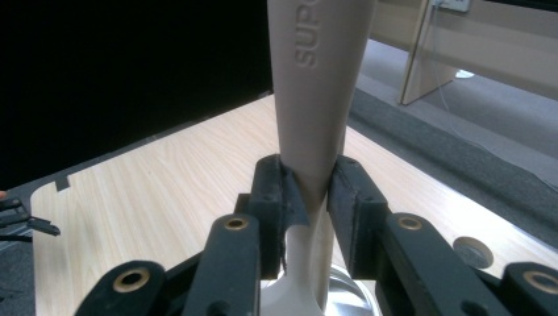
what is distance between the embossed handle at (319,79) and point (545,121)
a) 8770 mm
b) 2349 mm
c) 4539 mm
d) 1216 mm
b) 2349 mm
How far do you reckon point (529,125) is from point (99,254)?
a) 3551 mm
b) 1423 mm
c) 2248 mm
c) 2248 mm
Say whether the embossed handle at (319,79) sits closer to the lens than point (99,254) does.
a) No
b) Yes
b) Yes
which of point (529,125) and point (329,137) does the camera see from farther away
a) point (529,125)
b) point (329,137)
a) point (529,125)
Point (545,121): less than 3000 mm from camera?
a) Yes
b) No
a) Yes
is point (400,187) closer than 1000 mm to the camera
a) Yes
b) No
a) Yes
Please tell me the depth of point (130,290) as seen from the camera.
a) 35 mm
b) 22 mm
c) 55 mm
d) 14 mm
c) 55 mm
